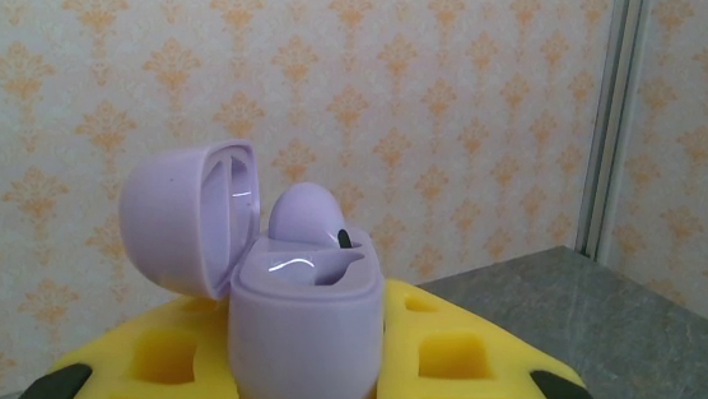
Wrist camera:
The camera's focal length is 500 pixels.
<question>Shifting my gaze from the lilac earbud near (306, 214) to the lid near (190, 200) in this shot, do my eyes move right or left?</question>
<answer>Left</answer>
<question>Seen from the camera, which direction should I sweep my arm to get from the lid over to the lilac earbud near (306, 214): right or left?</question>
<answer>Right</answer>
